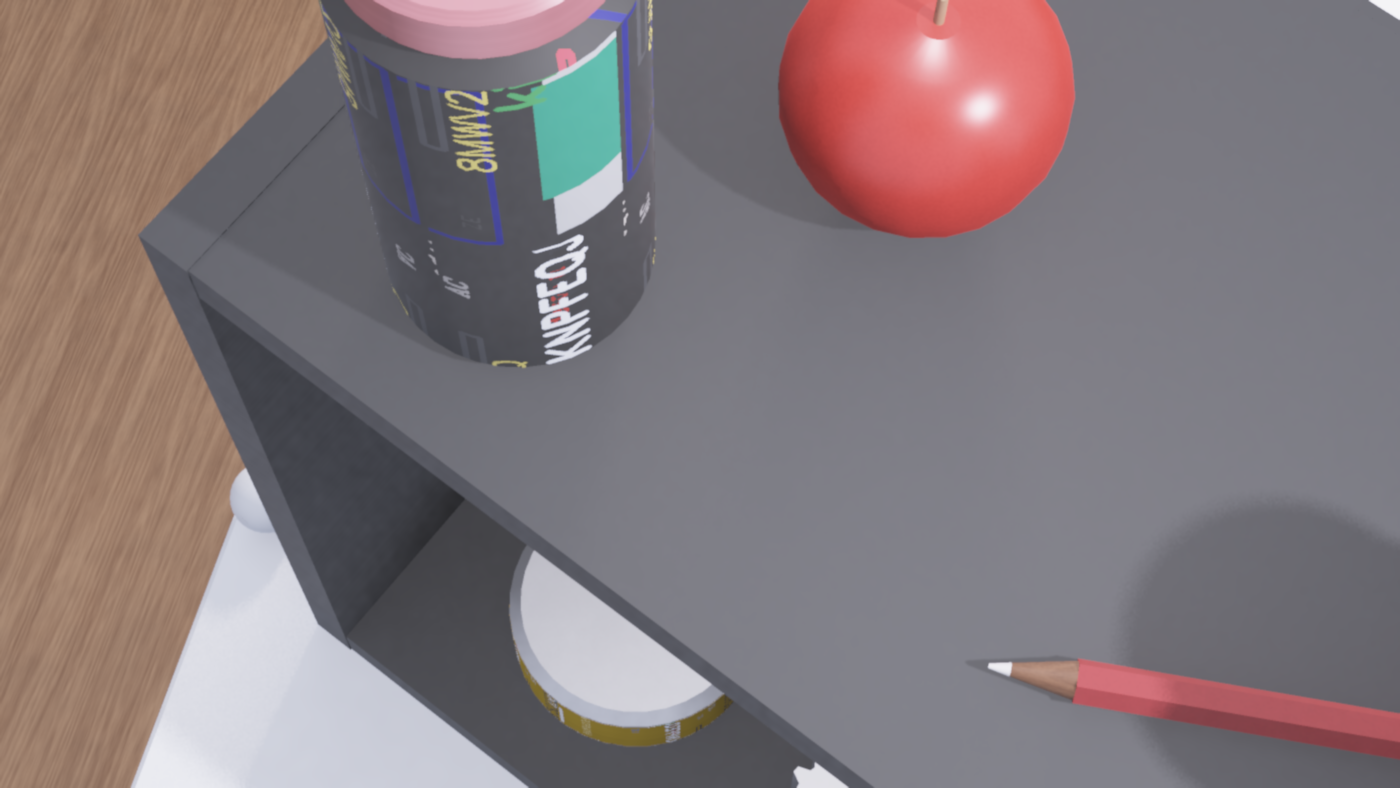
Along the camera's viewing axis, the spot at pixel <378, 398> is 56.2 centimetres out.
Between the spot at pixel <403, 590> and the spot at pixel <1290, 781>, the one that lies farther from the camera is the spot at pixel <403, 590>.
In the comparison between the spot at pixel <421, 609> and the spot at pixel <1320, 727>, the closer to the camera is the spot at pixel <1320, 727>.
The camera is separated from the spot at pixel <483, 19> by 42.4 centimetres.
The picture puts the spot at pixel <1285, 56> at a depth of 59.8 centimetres.
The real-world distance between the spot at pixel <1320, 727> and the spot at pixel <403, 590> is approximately 40.6 centimetres.
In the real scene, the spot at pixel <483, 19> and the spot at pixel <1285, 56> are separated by 25.1 centimetres, point to point.
